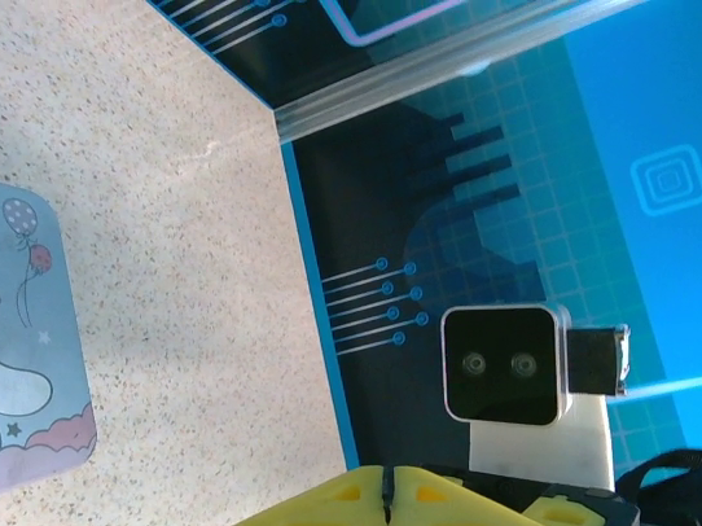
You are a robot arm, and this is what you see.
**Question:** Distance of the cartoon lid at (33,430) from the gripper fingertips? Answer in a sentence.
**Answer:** The distance separating the cartoon lid from the fingertips is 0.184 meters.

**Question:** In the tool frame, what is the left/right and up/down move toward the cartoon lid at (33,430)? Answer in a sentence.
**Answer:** Aligning the claw with the cartoon lid at (33,430) in the end effector's frame takes 0.146 meters left and 0.064 meters down.

